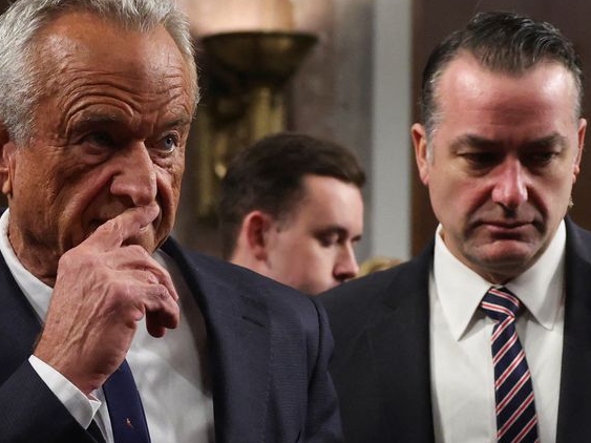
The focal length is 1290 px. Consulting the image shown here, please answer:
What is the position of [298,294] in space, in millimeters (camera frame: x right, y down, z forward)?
(5, 125, 2218)

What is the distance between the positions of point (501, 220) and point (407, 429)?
1.53 feet

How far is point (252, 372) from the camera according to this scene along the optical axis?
203 centimetres

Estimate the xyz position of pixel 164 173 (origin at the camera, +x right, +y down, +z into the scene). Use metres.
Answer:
(-0.19, -0.07, 1.87)

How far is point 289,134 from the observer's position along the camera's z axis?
4.14 m

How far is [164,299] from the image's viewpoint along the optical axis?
169 centimetres

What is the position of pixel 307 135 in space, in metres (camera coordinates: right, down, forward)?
(0.04, -0.27, 4.14)

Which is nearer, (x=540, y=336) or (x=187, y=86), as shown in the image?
(x=187, y=86)

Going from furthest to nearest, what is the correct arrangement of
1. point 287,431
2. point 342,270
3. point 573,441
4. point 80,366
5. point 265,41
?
1. point 265,41
2. point 342,270
3. point 573,441
4. point 287,431
5. point 80,366

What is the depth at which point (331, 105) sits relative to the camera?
6313mm

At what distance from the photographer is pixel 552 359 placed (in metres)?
2.69

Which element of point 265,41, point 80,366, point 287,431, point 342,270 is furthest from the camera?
point 265,41

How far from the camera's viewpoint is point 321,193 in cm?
393

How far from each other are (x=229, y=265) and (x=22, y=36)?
0.57m

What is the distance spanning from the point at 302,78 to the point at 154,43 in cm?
447

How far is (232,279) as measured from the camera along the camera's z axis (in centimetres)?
218

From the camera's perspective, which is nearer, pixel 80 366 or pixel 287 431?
pixel 80 366

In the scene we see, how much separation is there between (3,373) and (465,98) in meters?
1.29

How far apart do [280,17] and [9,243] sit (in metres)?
4.36

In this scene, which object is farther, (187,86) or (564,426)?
(564,426)

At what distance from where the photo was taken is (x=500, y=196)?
2.62 m

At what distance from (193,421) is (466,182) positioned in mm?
941

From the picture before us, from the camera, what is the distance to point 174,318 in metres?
1.70
